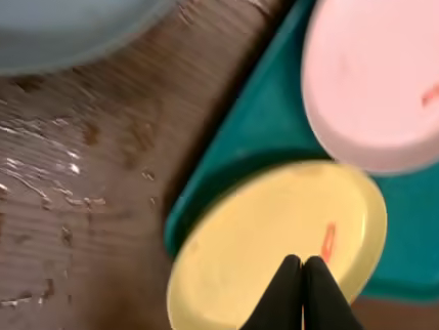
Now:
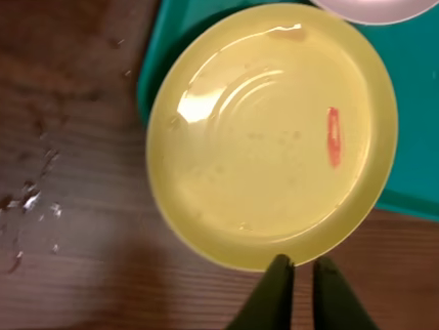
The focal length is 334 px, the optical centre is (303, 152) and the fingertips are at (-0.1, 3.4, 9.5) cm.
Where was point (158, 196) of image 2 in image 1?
[169, 303]
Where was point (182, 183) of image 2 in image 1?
[190, 291]
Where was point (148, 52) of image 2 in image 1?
[183, 194]
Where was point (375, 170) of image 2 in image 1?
[360, 266]
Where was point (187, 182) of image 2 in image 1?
[195, 289]
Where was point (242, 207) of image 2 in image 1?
[237, 303]
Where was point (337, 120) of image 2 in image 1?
[333, 232]
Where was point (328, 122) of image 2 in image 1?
[326, 234]
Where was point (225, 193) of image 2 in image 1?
[225, 294]
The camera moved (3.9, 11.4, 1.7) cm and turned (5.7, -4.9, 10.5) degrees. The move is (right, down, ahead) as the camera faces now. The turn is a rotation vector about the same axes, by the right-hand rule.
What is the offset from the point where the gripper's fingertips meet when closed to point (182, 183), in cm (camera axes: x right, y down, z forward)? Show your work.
Match in image 1: (190, 291)
Lens distortion: small
With the camera's turn undone = (190, 291) rotated by (-5.7, 4.9, -10.5) degrees = (247, 345)
Parallax in y = 345 − 183 = 162 px
Pixels from centre = 345 − 152 = 193 px
Depth = (focal length × move down − pixels from centre × move ahead) / parallax = (334 × 11.4 − 193 × 1.7) / 162 = (3807.6 − 328.1) / 162 = 3479.5 / 162 = 21.5 cm
Right of the camera = (x − centre x) × depth / focal length = (182 − 303) × 21.5 / 334 = -7.8 cm
Down from the camera = (y − centre y) × depth / focal length = (183 − 152) × 21.5 / 334 = 2.0 cm
From the fingertips = (right, down, depth) − fingertips = (-7.8, 2.0, 21.5) − (-0.1, 3.4, 9.5) = (-7.7, -1.4, 12.0) cm
Would the fingertips close on that exact spot? no
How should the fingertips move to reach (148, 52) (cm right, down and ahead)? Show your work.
Match in image 1: (183, 194)
Lens distortion: small
With the camera's turn undone = (183, 194) rotated by (-5.7, 4.9, -10.5) degrees = (225, 245)
Parallax in y = 245 − 52 = 193 px
Pixels from centre = 245 − 152 = 93 px
Depth = (focal length × move down − pixels from centre × move ahead) / parallax = (334 × 11.4 − 93 × 1.7) / 193 = (3807.6 − 158.1) / 193 = 3649.5 / 193 = 18.9 cm
Right of the camera = (x − centre x) × depth / focal length = (148 − 303) × 18.9 / 334 = -8.8 cm
Down from the camera = (y − centre y) × depth / focal length = (52 − 152) × 18.9 / 334 = -5.7 cm
From the fingertips = (right, down, depth) − fingertips = (-8.8, -5.7, 18.9) − (-0.1, 3.4, 9.5) = (-8.7, -9.1, 9.4) cm
Would the fingertips close on that exact spot? no
